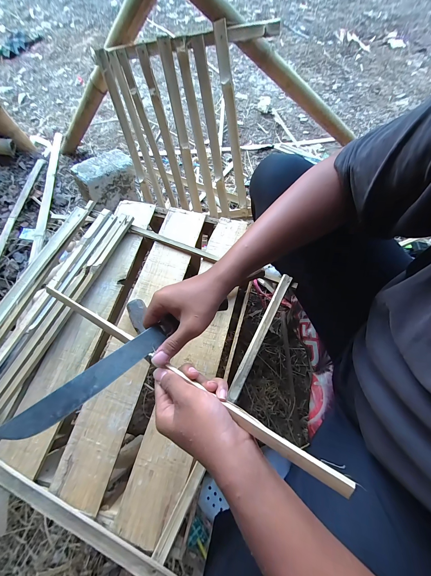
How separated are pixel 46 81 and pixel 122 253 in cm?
147.0

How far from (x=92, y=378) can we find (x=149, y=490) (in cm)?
24.3

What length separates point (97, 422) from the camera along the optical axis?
0.40 meters

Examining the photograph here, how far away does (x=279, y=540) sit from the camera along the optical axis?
0.632 feet

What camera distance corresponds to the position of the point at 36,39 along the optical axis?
1344mm

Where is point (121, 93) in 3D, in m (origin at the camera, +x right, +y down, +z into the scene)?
(-0.270, -0.557, 0.652)

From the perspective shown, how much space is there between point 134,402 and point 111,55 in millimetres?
842

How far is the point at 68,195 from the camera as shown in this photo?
3.127 feet

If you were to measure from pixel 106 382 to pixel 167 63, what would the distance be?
75.0 cm

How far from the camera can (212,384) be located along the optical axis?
0.853 ft

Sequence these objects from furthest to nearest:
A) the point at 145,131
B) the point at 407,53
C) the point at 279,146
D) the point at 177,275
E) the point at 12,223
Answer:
1. the point at 407,53
2. the point at 279,146
3. the point at 12,223
4. the point at 145,131
5. the point at 177,275

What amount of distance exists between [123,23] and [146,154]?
0.29 metres

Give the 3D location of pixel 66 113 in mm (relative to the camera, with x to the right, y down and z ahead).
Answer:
(-762, -894, 1165)

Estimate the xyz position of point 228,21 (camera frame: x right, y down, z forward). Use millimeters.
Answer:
(29, -594, 507)

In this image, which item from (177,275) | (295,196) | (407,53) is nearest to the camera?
(295,196)

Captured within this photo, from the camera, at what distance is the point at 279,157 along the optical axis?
1.368 feet

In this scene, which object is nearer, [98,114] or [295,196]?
[295,196]

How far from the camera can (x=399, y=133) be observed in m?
0.23

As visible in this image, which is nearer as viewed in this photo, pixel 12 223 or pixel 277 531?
pixel 277 531

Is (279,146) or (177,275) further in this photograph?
(279,146)

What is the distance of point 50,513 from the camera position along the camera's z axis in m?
0.34

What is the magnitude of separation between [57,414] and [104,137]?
4.126 feet

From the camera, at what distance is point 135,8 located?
1.829ft
